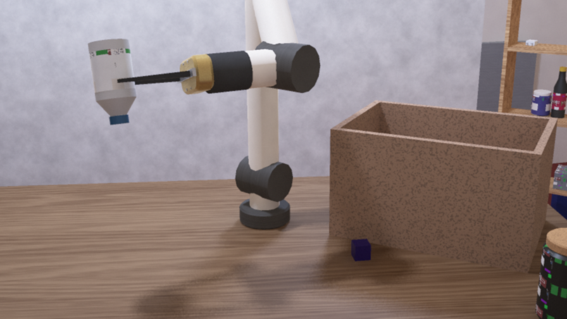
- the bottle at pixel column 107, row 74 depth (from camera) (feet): 3.4
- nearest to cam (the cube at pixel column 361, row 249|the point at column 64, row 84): cube at pixel column 361, row 249
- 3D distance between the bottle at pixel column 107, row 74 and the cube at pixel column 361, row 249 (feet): 1.8
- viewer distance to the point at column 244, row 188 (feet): 4.6
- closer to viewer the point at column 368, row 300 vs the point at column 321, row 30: point at column 368, row 300
